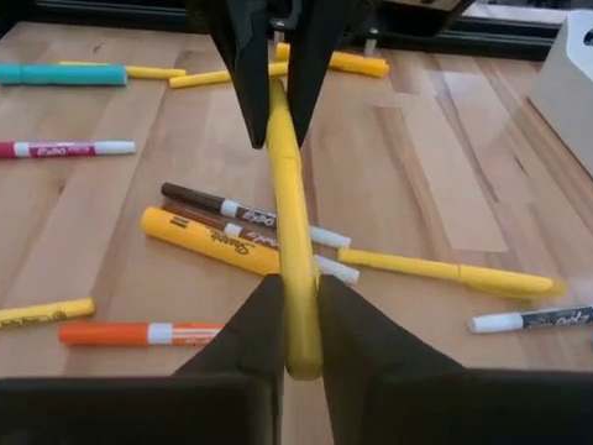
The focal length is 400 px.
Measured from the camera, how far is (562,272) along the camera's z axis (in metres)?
0.285

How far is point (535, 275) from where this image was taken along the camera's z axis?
28.0cm

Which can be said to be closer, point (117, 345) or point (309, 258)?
point (309, 258)

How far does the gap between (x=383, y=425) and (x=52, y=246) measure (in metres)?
0.248

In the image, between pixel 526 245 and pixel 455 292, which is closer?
pixel 455 292

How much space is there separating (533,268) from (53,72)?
16.77 inches

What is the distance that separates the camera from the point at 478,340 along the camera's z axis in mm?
241

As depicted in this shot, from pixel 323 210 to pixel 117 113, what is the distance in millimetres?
203

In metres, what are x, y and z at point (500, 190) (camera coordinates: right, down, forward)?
(0.163, -0.025, 0.336)

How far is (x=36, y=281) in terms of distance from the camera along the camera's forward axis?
0.735 feet

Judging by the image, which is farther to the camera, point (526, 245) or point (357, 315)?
point (526, 245)

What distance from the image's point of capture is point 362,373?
0.069 meters

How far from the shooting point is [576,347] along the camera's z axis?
0.247 m

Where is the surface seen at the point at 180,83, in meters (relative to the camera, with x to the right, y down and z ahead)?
(-0.112, -0.134, 0.379)

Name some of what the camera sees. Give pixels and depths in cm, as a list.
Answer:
- red marker [43, 148]: 29.0 cm
- orange marker [147, 333]: 20.6 cm
- short fat yellow highlighter [209, 241]: 24.4 cm
- brown-capped white pen [241, 214]: 27.5 cm

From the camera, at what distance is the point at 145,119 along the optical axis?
0.342 metres

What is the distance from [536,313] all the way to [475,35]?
0.388 metres

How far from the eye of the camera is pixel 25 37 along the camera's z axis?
1.363 feet
